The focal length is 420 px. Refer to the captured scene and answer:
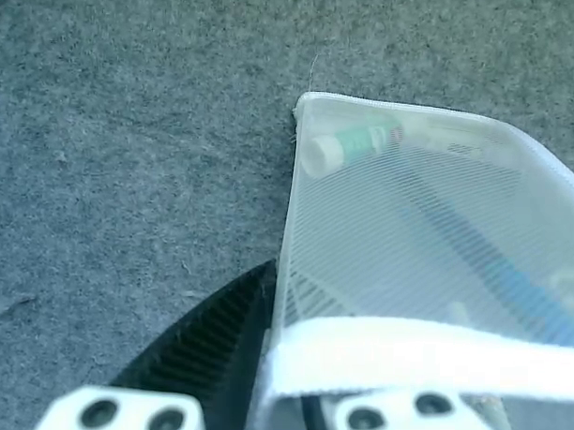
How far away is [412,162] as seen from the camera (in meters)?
0.248

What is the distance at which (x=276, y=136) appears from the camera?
265 millimetres

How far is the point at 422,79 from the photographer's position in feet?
0.855

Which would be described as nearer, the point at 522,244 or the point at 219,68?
the point at 522,244

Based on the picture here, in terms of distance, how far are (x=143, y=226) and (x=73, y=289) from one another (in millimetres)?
61

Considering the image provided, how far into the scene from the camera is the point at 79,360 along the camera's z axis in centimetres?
27.7

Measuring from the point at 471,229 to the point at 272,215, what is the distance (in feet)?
0.382

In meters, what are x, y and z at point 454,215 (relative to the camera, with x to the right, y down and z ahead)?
(0.094, 0.000, 0.238)

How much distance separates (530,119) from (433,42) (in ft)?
0.250

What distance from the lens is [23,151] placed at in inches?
10.57

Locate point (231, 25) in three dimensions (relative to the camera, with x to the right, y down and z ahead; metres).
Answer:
(-0.034, -0.117, 0.261)

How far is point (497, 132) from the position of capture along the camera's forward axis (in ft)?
0.837

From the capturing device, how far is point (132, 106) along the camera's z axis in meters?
0.265

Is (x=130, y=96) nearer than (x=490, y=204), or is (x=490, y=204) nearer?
(x=490, y=204)

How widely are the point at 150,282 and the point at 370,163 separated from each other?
0.157 m

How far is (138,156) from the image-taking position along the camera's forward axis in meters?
0.267

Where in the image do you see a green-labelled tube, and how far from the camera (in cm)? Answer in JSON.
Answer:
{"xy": [351, 140], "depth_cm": 24.7}

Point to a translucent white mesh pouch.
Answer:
(412, 241)

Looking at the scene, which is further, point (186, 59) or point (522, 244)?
point (186, 59)
